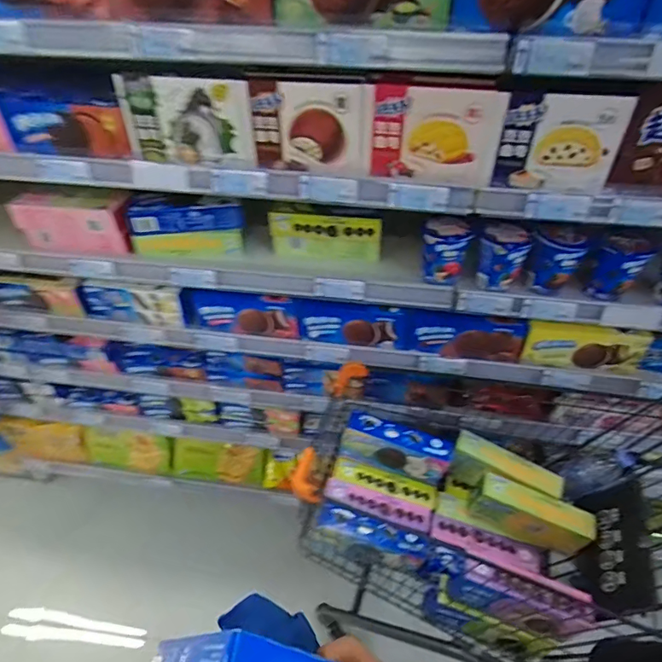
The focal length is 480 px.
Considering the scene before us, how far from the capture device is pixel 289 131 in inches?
29.35

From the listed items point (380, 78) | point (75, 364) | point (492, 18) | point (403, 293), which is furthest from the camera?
point (75, 364)

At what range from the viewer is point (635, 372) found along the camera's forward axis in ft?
3.155

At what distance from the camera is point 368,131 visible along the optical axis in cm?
73.3

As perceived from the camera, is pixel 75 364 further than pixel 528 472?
Yes

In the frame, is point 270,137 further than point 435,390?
No

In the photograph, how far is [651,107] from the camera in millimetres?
646

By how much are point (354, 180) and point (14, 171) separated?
2.007 feet

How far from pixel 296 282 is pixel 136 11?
0.483 metres

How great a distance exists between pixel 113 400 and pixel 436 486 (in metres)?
0.886

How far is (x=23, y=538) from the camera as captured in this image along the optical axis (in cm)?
223.5

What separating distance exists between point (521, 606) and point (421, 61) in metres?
0.857

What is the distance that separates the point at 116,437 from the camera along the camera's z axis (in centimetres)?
139.9

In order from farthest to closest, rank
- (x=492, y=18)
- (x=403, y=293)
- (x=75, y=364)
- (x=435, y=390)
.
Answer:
(x=75, y=364)
(x=435, y=390)
(x=403, y=293)
(x=492, y=18)

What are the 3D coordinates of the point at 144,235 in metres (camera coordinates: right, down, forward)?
(-0.365, -0.188, 0.940)

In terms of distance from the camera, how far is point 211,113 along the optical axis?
2.429 ft

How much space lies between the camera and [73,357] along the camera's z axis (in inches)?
47.23

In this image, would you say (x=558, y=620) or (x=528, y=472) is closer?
(x=558, y=620)

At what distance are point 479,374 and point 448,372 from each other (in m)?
0.064

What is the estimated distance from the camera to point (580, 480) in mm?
990

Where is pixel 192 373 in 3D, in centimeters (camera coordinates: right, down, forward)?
(-34.5, 10.5, 119.4)

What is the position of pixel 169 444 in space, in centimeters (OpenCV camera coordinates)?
(-47.1, 33.2, 139.9)

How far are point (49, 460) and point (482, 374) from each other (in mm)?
1315
